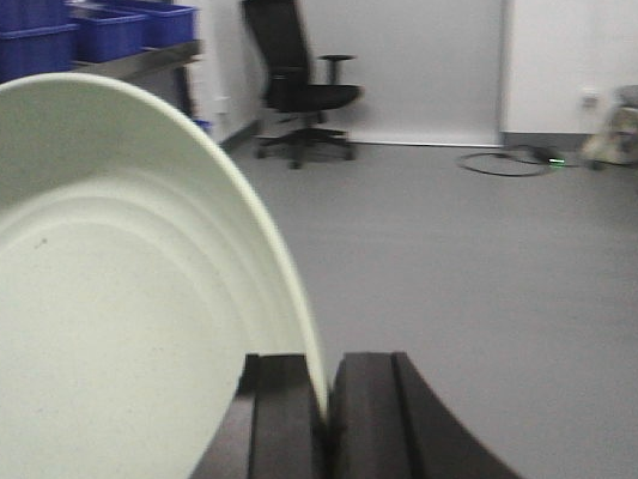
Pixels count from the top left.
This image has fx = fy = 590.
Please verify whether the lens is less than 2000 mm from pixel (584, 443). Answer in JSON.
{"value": true}
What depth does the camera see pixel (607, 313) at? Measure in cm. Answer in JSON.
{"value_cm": 196.1}
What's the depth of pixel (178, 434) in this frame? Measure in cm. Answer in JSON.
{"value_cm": 15.4}
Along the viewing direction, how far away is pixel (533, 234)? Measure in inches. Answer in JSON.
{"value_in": 100.1}
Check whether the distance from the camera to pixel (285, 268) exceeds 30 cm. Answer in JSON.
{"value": false}
